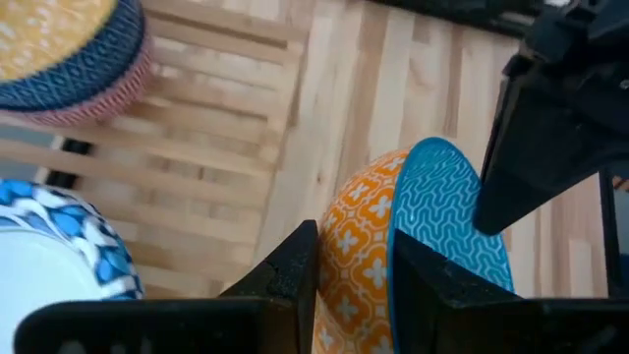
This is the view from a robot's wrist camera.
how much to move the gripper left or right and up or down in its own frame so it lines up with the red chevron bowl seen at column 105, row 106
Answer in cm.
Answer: 15.3 cm left; 3.0 cm up
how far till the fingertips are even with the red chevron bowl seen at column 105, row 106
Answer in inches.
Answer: 4.7 in
